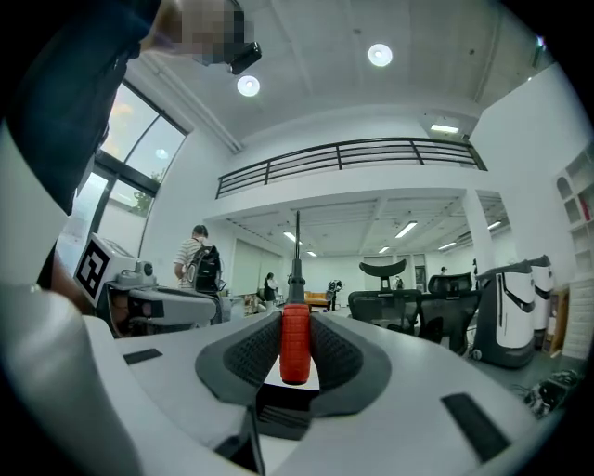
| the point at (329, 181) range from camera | 2.1 metres |
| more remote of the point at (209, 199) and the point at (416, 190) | the point at (209, 199) |
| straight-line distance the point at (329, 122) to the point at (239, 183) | 2.6 metres |
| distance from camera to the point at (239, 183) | 3.0 metres |
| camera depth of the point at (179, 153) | 2.2 metres |
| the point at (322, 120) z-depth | 2.8 metres |
